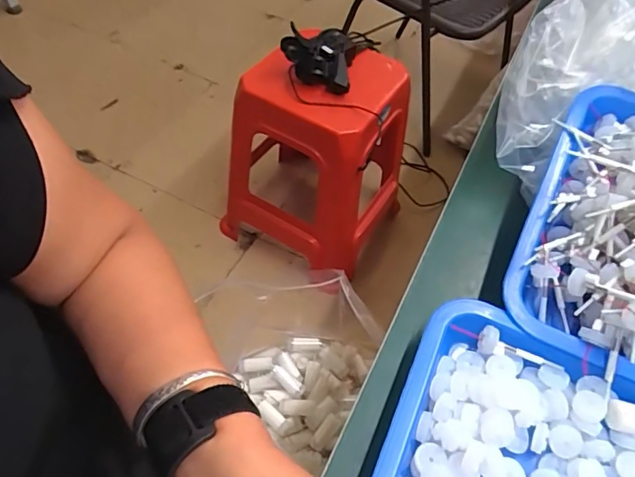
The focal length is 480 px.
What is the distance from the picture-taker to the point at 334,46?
1.004 m

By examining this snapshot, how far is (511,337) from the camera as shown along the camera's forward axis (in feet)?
1.181

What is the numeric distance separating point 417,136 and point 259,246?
0.666 m

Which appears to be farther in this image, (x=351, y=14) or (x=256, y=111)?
(x=351, y=14)

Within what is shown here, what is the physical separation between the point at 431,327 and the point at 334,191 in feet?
2.330

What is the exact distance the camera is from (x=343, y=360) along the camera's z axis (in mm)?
702

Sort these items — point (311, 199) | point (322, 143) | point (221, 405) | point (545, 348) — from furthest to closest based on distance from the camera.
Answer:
point (311, 199) → point (322, 143) → point (545, 348) → point (221, 405)

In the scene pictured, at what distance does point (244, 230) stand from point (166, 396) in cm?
108.5

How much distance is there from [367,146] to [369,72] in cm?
22.8

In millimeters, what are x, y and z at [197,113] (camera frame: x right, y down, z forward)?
(-430, -450, 1713)

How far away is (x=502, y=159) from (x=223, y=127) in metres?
1.328

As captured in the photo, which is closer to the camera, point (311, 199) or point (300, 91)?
point (300, 91)

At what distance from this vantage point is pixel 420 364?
1.120 feet

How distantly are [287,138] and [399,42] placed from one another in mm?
1349

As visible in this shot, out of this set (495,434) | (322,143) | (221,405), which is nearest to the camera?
(221,405)

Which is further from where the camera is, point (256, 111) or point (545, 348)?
point (256, 111)

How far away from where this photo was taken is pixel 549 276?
369mm

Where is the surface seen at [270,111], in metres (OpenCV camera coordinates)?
(-0.097, -0.258, 0.972)

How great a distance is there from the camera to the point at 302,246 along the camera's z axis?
1139 mm

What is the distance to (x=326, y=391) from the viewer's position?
0.661m

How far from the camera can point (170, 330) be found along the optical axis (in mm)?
288

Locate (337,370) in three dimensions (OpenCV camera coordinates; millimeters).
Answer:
(29, 192, 692)

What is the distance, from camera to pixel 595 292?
34.5 centimetres
